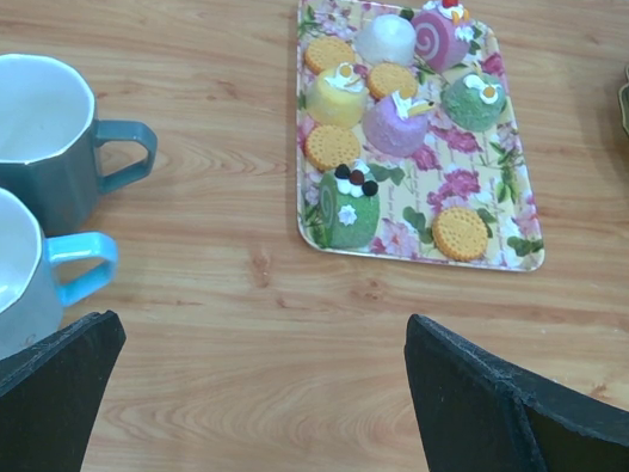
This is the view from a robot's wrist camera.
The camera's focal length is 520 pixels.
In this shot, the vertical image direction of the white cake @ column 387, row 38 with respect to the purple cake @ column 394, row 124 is up.
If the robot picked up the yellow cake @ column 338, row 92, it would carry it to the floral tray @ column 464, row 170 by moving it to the right in the frame.
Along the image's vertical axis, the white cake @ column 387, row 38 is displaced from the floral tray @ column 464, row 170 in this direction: up.
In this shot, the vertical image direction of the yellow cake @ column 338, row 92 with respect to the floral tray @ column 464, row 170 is up.
